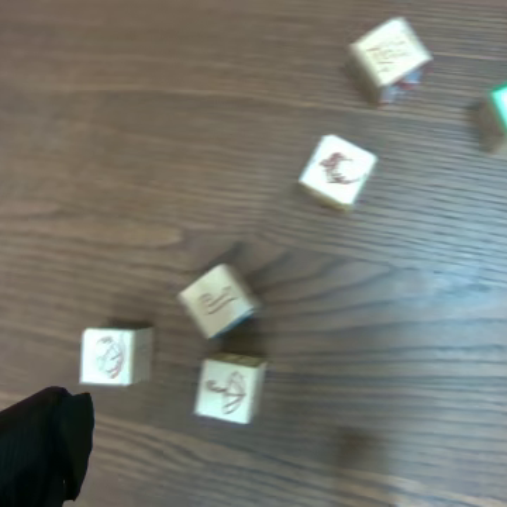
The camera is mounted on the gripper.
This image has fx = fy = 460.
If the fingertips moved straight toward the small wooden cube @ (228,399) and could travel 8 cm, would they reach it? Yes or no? No
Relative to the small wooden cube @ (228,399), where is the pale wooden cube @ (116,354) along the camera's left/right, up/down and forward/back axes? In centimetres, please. Left: 6.4 cm, up: 2.2 cm, forward: 0.9 cm
